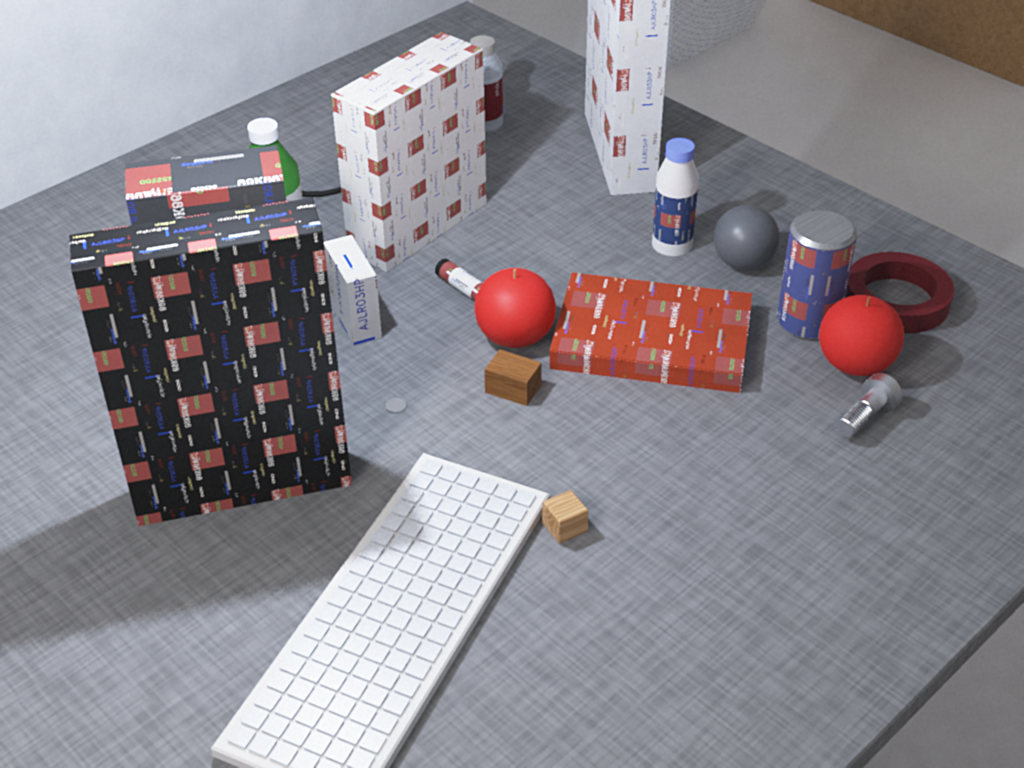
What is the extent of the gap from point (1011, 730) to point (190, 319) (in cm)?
126.4

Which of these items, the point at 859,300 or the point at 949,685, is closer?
the point at 859,300

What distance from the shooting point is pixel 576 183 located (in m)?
1.711

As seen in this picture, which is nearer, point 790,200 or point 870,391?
point 870,391

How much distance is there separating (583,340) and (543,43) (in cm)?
66.9

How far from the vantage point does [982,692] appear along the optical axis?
1.920 meters

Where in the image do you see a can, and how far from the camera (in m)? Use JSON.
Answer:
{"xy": [815, 270], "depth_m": 1.427}

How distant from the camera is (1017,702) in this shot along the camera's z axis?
1.908 m

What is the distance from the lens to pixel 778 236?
1.549 m

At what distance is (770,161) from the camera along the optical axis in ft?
5.721

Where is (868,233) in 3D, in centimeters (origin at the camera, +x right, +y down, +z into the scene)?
(40.6, -17.1, 163.0)

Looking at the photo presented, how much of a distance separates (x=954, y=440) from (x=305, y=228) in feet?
2.158

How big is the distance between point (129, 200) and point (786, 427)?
2.171 ft

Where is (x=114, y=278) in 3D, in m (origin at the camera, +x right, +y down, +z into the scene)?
(-0.311, -0.083, 1.121)

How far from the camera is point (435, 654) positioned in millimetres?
1167

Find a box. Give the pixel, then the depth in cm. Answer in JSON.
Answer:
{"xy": [353, 290], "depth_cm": 144.2}

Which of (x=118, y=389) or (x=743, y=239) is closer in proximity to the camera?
(x=118, y=389)

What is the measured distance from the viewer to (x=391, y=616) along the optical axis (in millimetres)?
1197

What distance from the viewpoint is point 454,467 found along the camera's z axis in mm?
1333
